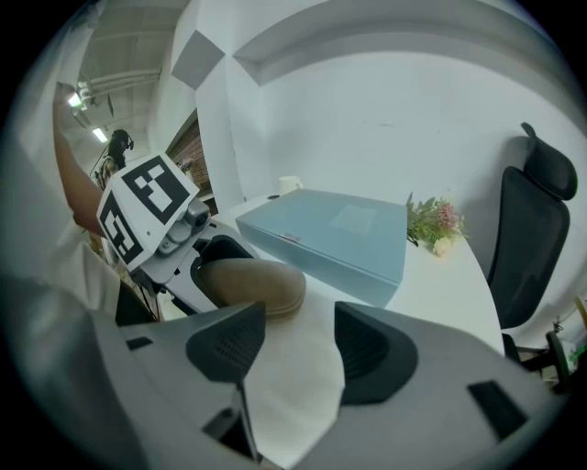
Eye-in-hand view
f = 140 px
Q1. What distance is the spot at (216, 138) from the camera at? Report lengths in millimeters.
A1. 593 millimeters

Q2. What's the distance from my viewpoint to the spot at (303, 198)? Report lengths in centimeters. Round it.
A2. 36 centimeters

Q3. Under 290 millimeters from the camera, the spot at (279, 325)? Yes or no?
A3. yes

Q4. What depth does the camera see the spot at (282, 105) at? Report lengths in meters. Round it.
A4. 0.52 meters

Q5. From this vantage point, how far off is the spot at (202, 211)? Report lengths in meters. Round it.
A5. 0.13 meters

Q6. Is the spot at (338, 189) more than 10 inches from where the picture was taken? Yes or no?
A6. yes

